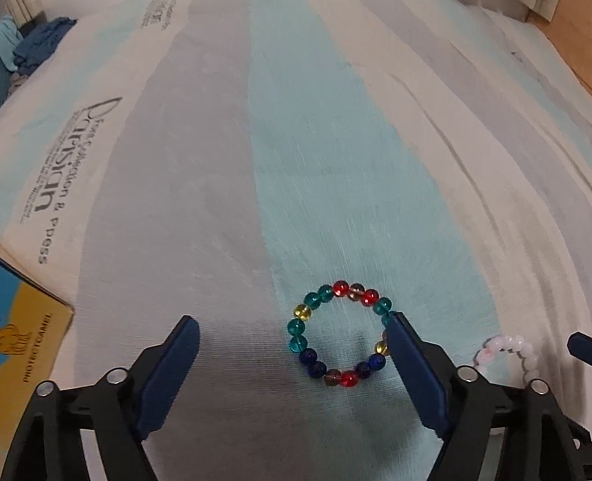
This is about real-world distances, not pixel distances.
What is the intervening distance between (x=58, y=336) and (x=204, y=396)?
114mm

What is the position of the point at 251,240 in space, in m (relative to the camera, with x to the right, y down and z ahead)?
(-0.030, 0.000, 0.186)

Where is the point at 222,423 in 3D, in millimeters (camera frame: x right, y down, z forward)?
(-40, 100, 127)

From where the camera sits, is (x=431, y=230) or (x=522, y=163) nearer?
(x=431, y=230)

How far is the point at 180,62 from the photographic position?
1.118 ft

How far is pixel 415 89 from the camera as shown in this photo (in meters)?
0.311

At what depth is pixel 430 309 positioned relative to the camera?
16.3cm

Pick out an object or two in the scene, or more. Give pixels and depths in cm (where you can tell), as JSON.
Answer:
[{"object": "striped bed sheet", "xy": [341, 154], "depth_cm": 23.3}, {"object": "multicoloured bead bracelet", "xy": [338, 334]}]

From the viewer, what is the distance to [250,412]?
0.132 m

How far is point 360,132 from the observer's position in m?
0.251

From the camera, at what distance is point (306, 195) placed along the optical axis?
0.680ft

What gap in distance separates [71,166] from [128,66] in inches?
10.11

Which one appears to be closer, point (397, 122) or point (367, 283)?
point (367, 283)

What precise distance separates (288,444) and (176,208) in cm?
17.7

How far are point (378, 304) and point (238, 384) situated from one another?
94 mm

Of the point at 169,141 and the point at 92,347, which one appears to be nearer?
the point at 92,347

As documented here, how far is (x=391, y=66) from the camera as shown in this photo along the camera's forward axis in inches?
13.59

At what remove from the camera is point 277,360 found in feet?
0.483
